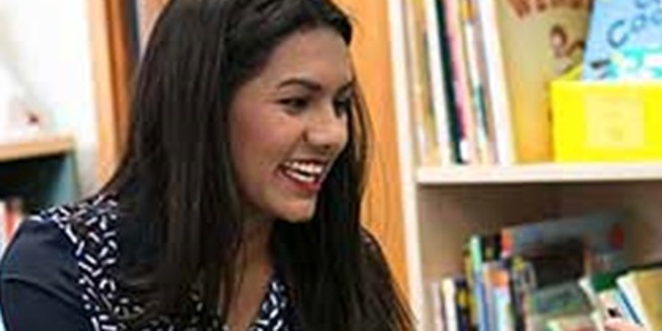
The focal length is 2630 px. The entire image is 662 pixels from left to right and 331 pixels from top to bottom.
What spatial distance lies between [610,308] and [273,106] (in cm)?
131

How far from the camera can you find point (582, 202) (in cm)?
394

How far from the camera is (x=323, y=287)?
251 centimetres

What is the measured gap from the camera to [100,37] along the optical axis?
4.20m

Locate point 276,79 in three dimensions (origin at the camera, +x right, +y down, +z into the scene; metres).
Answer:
(-0.05, -0.08, 2.41)

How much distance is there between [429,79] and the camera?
145 inches

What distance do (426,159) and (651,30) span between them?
374mm

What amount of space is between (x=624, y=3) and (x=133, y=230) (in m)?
1.37

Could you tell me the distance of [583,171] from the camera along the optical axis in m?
3.54

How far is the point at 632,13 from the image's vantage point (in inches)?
142

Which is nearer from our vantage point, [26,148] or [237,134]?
[237,134]

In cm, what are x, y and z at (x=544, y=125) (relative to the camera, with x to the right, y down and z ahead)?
(30, -6, 368)

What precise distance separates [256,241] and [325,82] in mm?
176

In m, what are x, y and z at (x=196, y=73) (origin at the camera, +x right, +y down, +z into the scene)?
(-0.12, -0.08, 2.41)

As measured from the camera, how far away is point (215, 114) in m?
2.40

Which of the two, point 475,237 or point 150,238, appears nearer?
point 150,238

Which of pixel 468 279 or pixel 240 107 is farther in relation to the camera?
pixel 468 279

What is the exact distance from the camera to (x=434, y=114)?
3.70 m

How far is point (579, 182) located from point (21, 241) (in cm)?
161

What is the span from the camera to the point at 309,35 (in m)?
2.42

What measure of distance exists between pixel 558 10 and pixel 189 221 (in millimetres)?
1419
